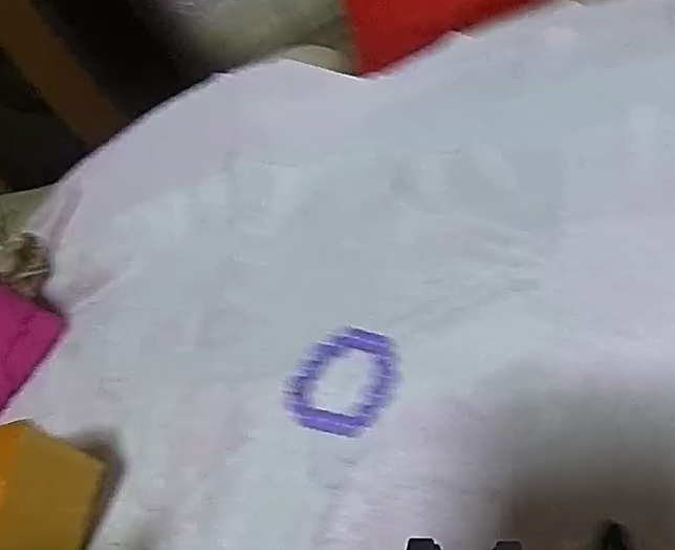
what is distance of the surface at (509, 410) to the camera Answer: 23.7 cm.
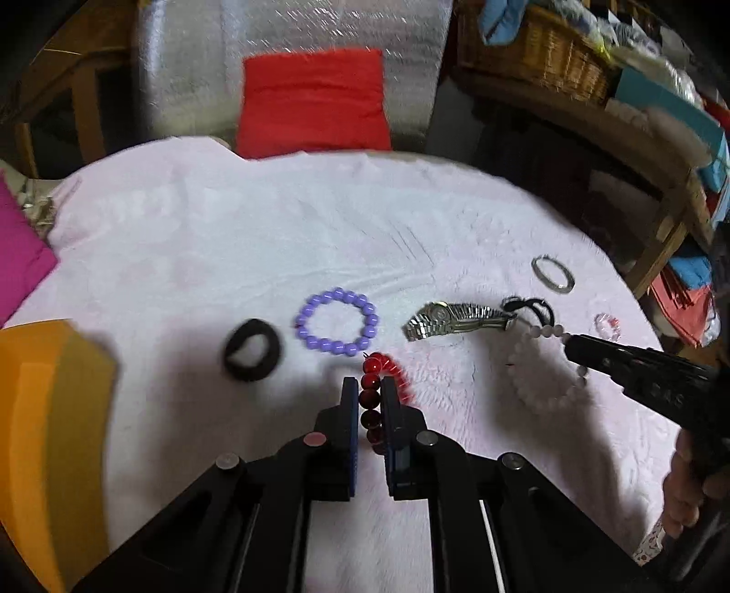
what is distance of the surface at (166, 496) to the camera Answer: 11.5 cm.
